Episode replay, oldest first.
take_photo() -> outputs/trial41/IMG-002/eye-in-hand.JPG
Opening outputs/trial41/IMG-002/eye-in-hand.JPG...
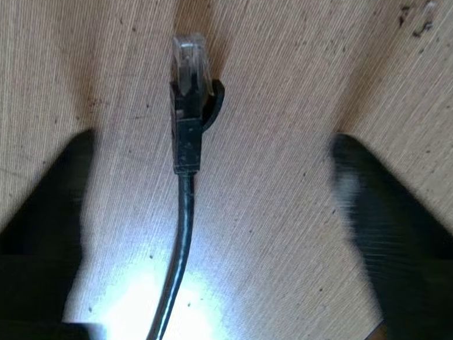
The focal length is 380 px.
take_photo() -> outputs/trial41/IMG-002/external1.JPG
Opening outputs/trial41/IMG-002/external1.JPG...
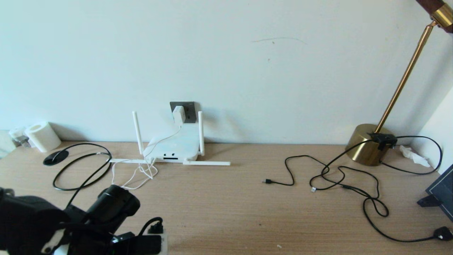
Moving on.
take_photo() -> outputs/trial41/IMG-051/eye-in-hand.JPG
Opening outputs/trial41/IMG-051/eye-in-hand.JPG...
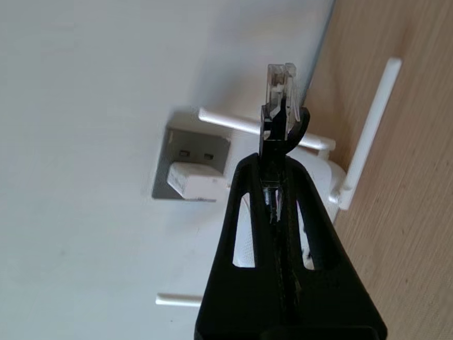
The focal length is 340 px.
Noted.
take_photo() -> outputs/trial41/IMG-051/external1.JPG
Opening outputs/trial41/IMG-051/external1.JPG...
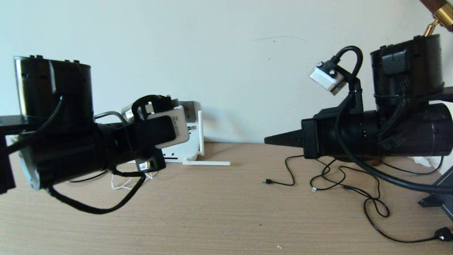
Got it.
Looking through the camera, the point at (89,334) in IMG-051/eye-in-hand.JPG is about 433 millimetres away.
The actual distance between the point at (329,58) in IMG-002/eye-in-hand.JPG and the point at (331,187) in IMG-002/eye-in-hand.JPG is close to 48 millimetres.
